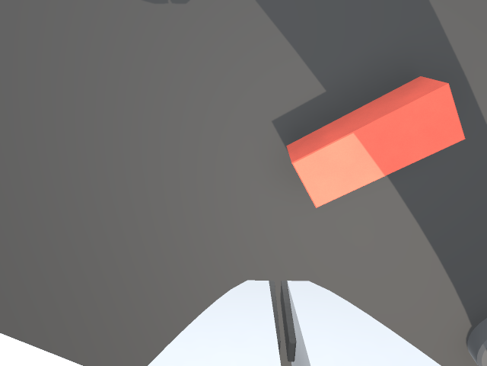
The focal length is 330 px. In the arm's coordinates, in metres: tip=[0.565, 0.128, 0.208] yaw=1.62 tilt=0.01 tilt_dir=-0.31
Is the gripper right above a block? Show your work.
Block: pixel (377, 139)
Spot straight below the gripper: (261, 137)
Error right in the picture ≈ 0.080 m
Error up in the picture ≈ 0.011 m
Picture right, in the arm's axes = (cos(yaw), sin(yaw)) = (cos(1.62), sin(1.62)) = (-0.049, 0.999)
Picture up, in the arm's axes = (-sin(yaw), cos(yaw)) = (-0.999, -0.049)
Move = error right × picture right + error up × picture up = 0.080 × (-0.049, 0.999) + 0.011 × (-0.999, -0.049) = (-0.015, 0.079) m
Target = tip + move = (0.565, 0.128) + (-0.015, 0.079) = (0.550, 0.207) m
Distance to move = √((-0.015)² + 0.079²) = 0.080 m
Lined up (within 0.02 m)? 0.080 ≥ 0.02, so no
